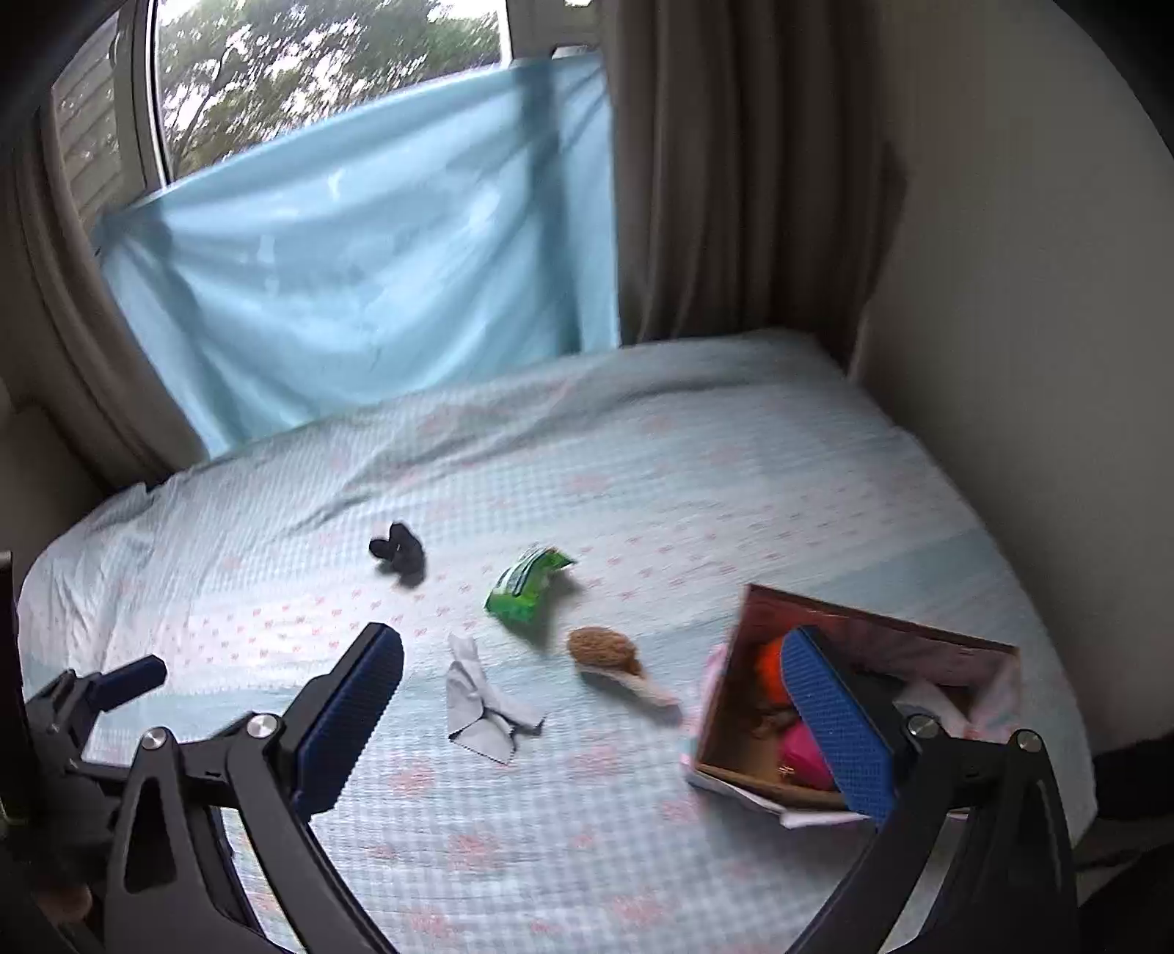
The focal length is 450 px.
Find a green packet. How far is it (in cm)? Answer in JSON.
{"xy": [515, 594], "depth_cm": 45.9}
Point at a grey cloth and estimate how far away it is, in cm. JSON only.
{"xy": [483, 717], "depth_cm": 40.9}
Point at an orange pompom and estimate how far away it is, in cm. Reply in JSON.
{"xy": [768, 664], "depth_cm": 36.2}
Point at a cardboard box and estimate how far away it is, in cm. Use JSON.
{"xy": [894, 654], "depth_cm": 34.3}
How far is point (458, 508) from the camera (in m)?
0.595
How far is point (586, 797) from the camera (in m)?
0.350
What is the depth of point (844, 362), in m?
0.894
